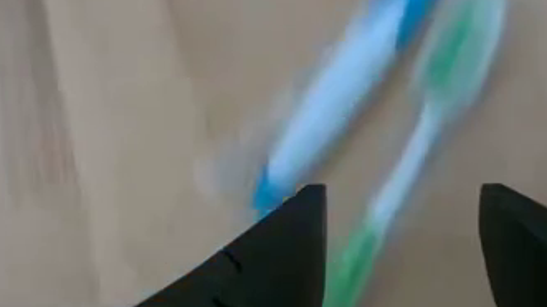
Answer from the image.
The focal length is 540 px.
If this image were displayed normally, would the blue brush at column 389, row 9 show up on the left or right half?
Right.
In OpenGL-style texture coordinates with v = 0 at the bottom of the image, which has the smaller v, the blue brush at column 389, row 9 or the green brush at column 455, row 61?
The green brush.
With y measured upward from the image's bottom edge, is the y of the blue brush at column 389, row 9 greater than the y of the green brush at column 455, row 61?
Yes.
